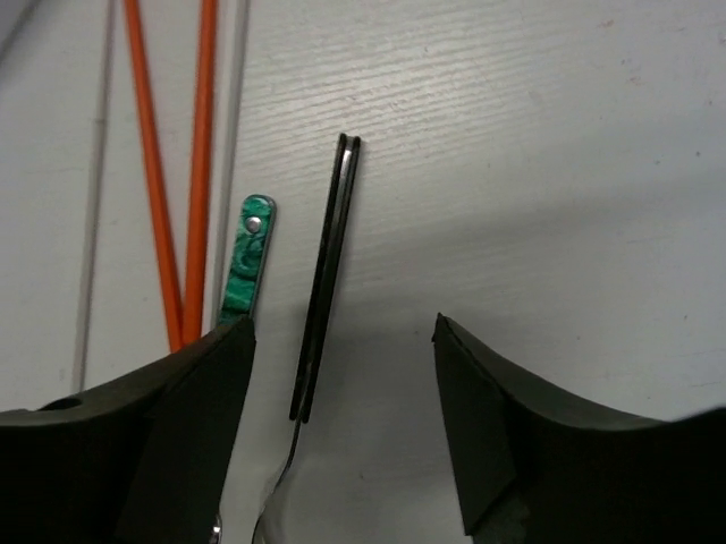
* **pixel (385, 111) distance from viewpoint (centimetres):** 17
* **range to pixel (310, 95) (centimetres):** 17
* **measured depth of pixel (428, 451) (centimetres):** 19
